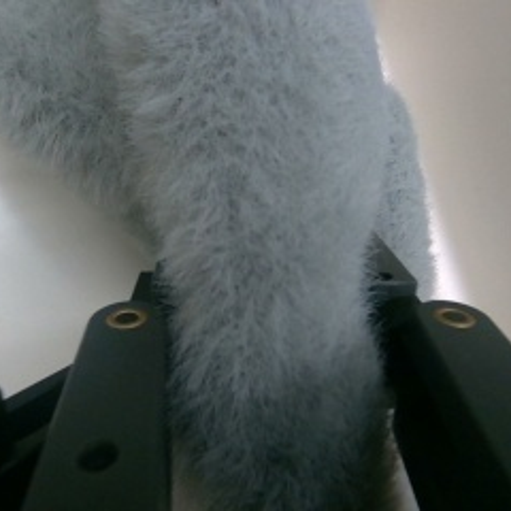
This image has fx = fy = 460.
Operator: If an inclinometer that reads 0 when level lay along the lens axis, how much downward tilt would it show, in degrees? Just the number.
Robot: 68
